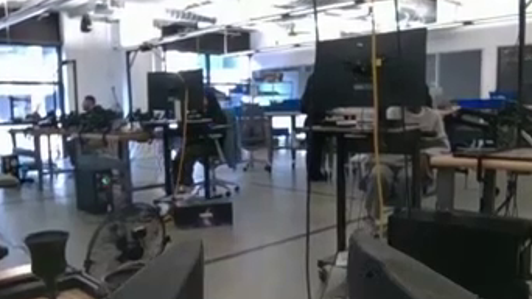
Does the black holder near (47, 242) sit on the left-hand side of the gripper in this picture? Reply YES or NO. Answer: YES
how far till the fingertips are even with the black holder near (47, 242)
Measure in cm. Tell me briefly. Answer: 21.5 cm forward.
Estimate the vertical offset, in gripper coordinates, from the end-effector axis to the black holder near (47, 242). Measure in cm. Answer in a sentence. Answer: Go 11.5 cm down.
